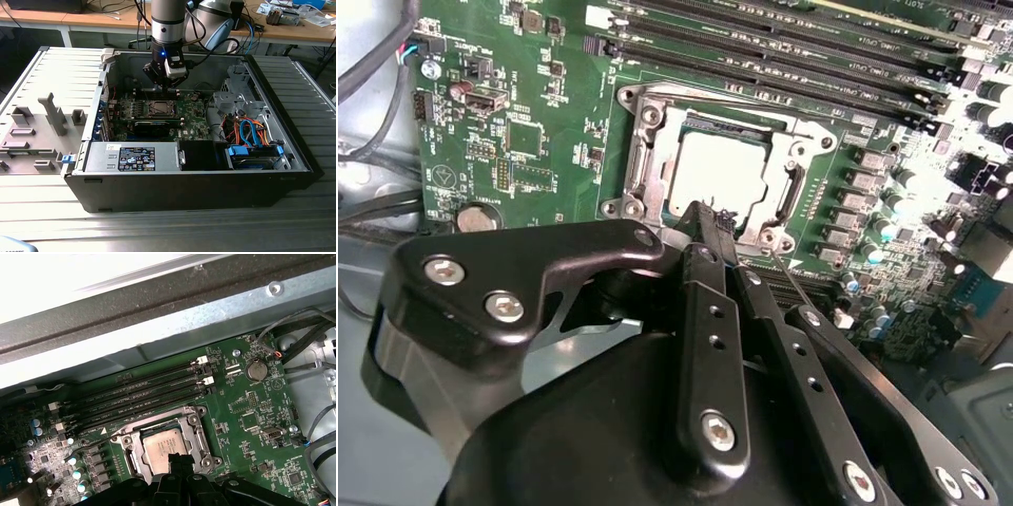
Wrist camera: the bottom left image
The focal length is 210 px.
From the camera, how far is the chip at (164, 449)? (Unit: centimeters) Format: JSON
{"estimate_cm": 20.7}

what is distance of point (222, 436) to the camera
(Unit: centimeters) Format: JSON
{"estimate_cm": 21.6}

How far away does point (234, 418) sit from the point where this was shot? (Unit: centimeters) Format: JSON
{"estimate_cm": 21.7}

